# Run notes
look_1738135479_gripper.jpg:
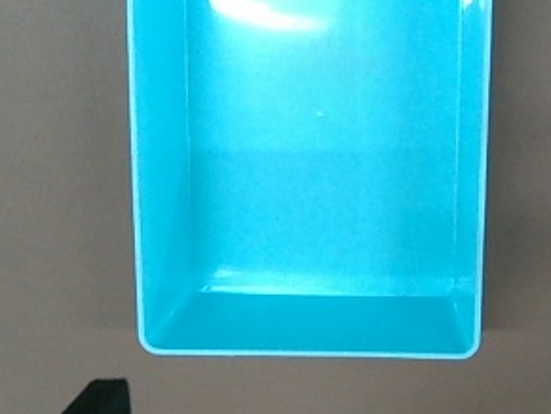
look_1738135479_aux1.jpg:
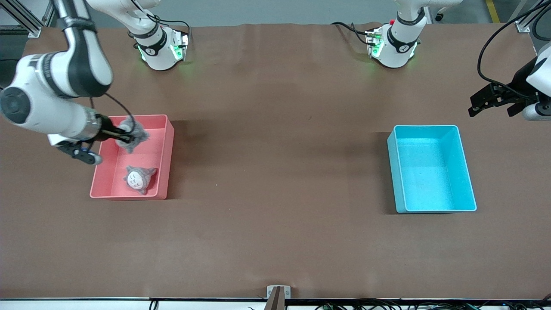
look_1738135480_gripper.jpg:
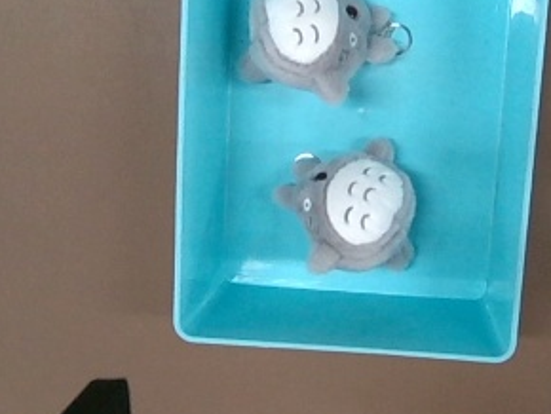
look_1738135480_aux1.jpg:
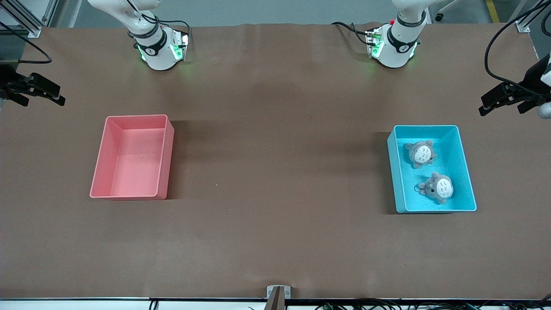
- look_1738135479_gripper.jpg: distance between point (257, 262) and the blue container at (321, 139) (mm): 118
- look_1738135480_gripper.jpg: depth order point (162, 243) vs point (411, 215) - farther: point (162, 243)
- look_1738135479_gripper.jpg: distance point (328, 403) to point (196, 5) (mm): 351
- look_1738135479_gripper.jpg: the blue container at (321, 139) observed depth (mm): 598
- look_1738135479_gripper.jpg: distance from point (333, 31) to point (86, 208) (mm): 251
